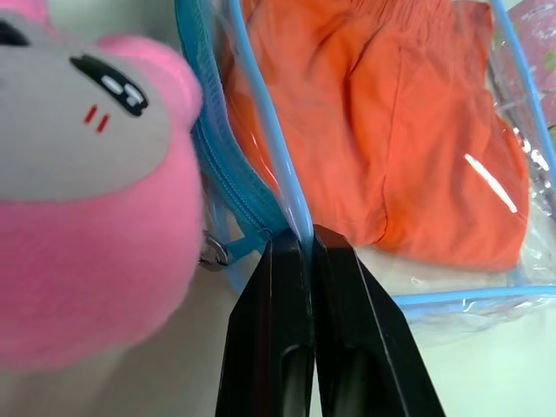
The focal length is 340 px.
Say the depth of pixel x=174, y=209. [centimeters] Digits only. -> 7.3
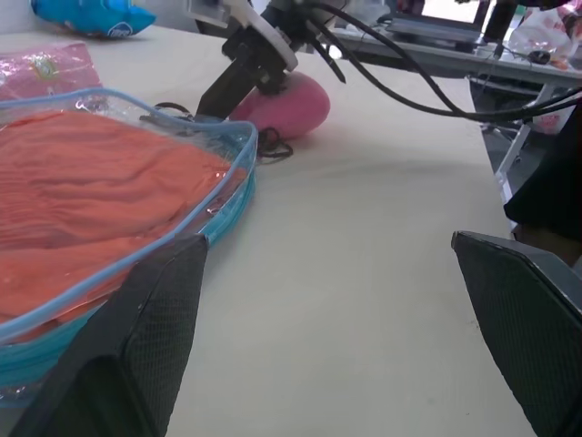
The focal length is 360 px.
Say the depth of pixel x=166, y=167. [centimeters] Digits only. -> 25.0
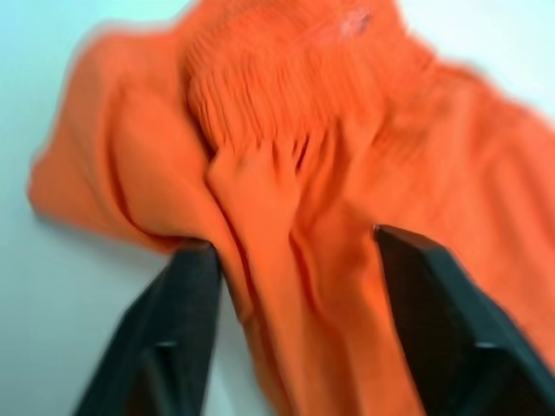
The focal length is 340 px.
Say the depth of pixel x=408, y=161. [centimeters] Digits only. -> 13.3
